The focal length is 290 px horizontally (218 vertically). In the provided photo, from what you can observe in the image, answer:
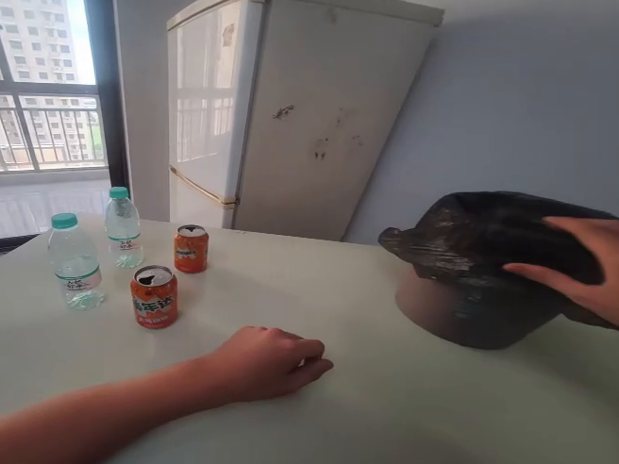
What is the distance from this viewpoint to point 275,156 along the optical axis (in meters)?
0.790

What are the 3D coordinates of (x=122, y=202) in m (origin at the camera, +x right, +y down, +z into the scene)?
(-0.354, -0.073, 0.487)

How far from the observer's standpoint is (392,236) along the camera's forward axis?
1.904 feet

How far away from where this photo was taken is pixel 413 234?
52.6cm

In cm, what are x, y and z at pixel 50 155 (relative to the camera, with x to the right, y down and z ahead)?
(-250.9, -101.1, 219.5)

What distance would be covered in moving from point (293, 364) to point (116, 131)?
1602 mm

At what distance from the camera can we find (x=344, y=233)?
52.30 inches

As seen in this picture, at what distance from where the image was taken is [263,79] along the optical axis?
2.043 feet

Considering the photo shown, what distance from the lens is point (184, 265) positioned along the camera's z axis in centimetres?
52.0

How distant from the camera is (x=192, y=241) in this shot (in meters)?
0.496

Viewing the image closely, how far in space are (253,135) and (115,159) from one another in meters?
1.168

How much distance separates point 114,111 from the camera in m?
1.188

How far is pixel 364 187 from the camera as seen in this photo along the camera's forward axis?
113.5 centimetres

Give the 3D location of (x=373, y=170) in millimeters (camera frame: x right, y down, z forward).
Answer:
(191, -273, 1087)
